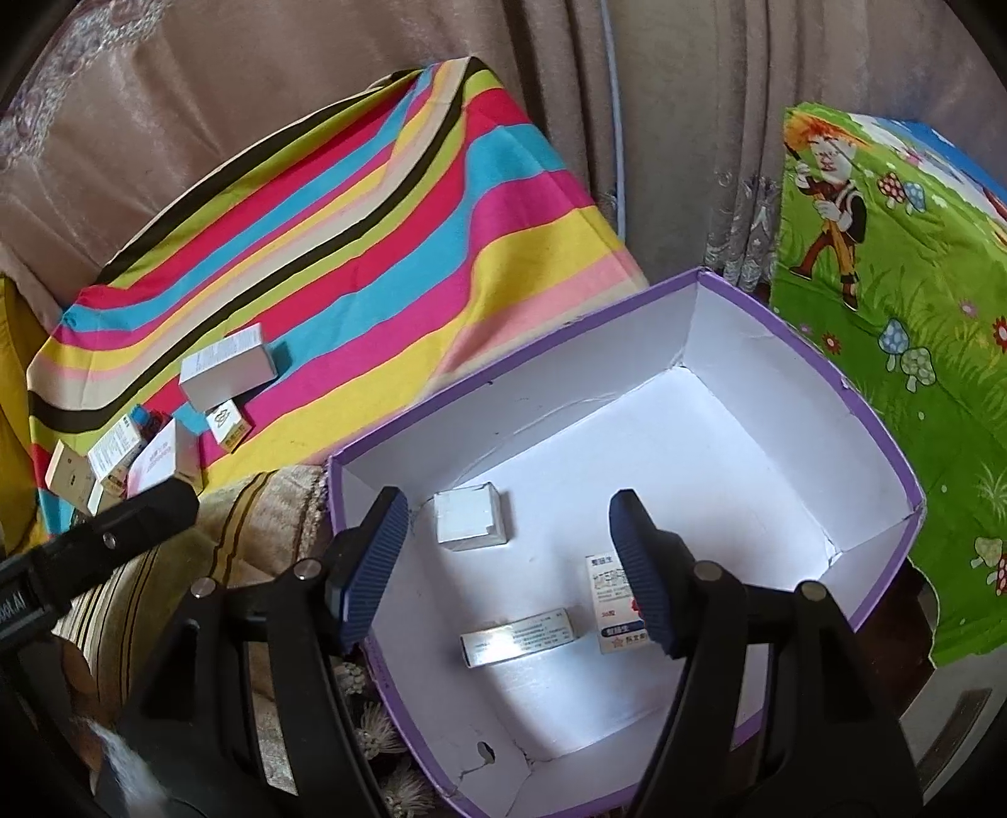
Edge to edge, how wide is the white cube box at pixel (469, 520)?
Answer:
Approx. 49mm
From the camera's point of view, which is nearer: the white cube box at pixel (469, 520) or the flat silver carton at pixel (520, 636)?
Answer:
The flat silver carton
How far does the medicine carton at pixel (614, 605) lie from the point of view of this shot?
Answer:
Approx. 204mm
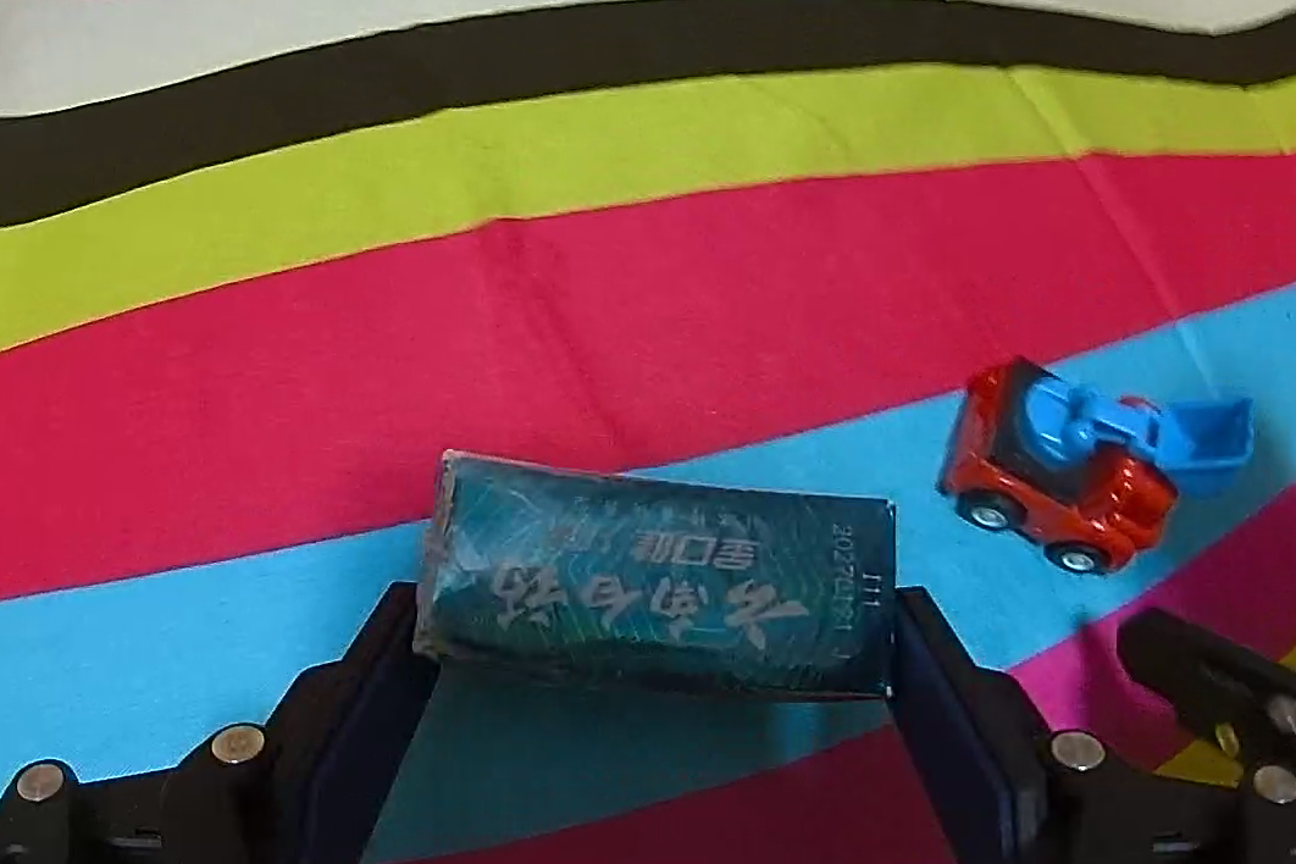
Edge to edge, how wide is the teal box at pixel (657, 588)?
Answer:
Approx. 29mm
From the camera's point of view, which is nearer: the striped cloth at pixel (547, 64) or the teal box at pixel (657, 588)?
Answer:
The teal box
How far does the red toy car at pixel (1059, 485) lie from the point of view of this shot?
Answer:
Approx. 137mm
